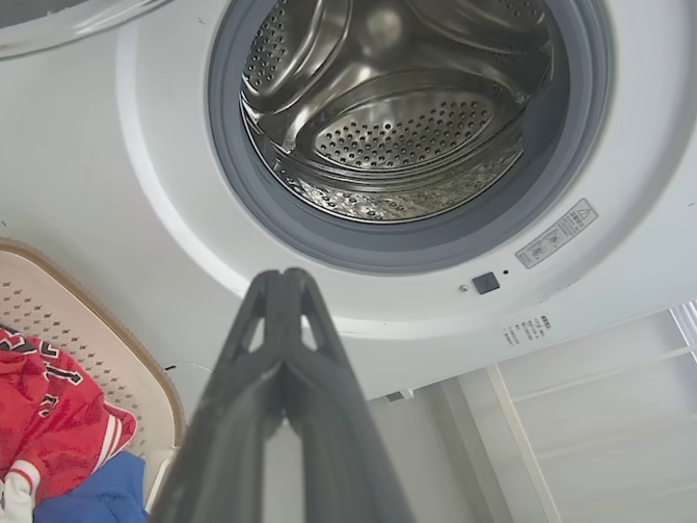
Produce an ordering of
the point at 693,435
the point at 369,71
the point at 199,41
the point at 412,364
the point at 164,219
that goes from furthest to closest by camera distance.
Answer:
the point at 693,435 → the point at 369,71 → the point at 412,364 → the point at 164,219 → the point at 199,41

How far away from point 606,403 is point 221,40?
5.945ft

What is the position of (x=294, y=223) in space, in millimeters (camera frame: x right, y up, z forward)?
(-58, 40, 532)

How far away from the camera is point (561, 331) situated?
1.873ft

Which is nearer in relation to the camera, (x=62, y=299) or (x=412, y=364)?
(x=62, y=299)

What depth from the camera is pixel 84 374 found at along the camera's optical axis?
0.508 meters

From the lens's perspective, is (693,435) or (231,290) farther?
(693,435)

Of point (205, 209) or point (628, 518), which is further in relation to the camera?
point (628, 518)

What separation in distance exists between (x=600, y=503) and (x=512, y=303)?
5.058 ft

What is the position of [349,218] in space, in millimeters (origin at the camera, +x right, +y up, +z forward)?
(0, 47, 566)

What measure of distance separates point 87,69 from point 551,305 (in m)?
0.503

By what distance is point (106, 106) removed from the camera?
0.440 metres

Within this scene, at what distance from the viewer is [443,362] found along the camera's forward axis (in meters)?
0.606

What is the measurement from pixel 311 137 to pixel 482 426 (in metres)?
1.536

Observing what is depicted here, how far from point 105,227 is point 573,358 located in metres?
1.765

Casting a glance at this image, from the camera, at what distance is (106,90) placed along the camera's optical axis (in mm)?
432

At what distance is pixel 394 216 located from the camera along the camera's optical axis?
573 millimetres

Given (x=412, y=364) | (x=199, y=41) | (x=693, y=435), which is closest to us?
(x=199, y=41)

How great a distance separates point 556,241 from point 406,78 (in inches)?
15.97

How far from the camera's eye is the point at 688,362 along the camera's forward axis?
168.7cm

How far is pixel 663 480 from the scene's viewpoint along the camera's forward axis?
166.0 centimetres

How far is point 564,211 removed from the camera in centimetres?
51.1

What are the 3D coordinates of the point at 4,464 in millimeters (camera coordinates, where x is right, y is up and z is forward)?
(-304, -181, 416)
